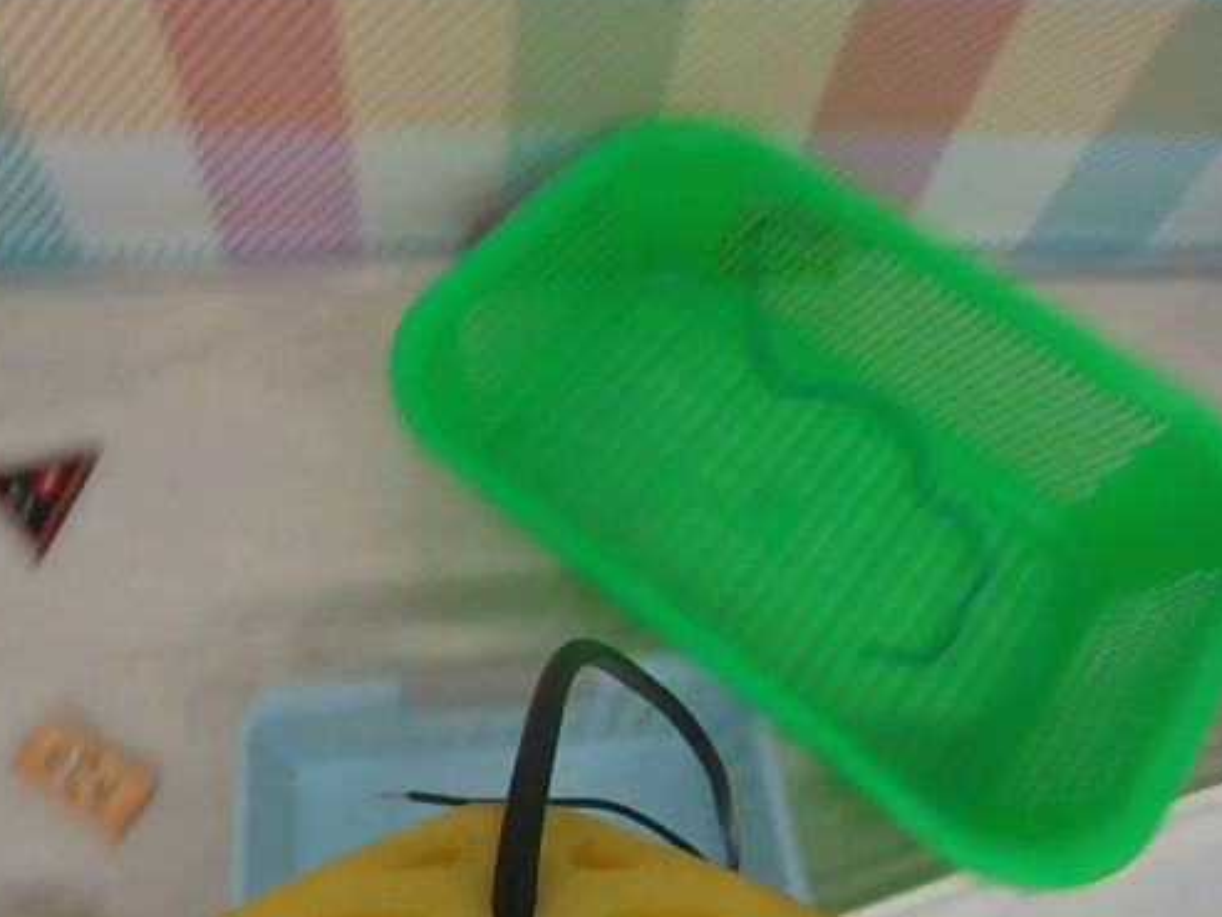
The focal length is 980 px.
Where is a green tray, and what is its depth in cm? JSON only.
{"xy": [953, 536], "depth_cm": 52.3}
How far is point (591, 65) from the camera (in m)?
0.51
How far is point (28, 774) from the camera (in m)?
0.43
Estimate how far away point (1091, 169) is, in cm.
59.7
